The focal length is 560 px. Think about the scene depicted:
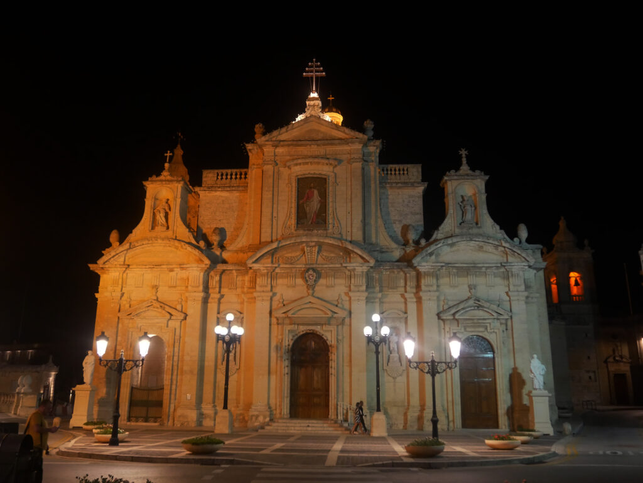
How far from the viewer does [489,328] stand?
2606cm

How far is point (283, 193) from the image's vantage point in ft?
95.1

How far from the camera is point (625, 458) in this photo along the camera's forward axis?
54.0 ft

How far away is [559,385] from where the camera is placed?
3888 cm

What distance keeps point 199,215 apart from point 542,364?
19162mm

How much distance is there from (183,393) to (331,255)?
31.5 feet

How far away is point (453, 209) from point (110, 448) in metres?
18.8

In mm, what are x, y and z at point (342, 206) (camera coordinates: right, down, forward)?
(1077, -1801, 28547)

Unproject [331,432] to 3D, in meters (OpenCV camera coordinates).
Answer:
(0.42, 8.19, 23.92)

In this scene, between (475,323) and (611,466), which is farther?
(475,323)

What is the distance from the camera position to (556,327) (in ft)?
133

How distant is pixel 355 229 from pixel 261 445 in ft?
39.9

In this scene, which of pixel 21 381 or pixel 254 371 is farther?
pixel 21 381

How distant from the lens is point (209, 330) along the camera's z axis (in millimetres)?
27453

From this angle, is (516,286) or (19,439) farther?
(516,286)

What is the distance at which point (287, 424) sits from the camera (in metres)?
24.6

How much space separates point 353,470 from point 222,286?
15.3 meters

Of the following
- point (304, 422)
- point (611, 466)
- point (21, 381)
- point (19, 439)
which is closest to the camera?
point (19, 439)

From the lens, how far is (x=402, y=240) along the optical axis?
95.1ft

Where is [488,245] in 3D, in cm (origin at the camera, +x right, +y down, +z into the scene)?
(798, 18, 2669)

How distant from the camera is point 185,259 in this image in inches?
1102

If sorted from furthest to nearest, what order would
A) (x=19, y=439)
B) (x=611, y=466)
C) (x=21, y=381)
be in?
(x=21, y=381) > (x=611, y=466) > (x=19, y=439)

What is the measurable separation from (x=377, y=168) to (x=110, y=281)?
588 inches
